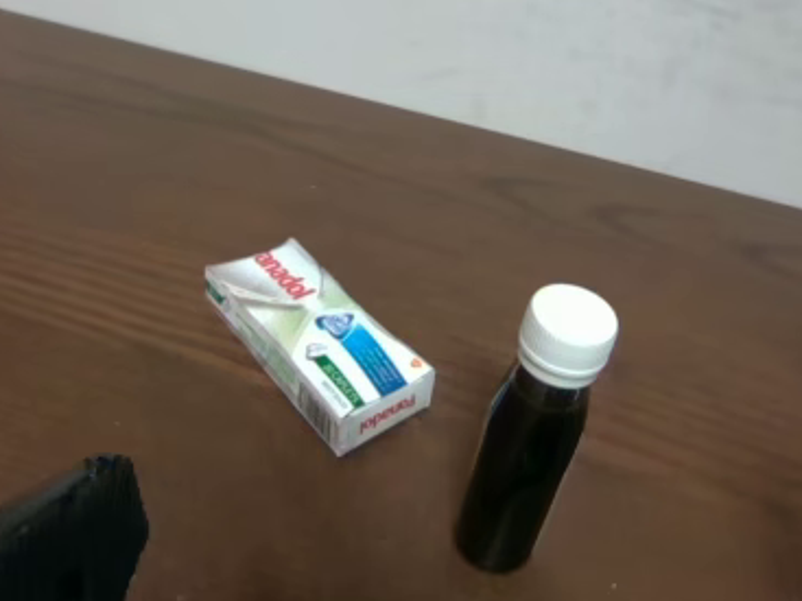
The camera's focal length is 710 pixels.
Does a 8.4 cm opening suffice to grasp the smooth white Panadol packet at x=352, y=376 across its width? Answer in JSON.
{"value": true}
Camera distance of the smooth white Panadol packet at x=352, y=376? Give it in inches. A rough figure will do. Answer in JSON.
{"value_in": 12}
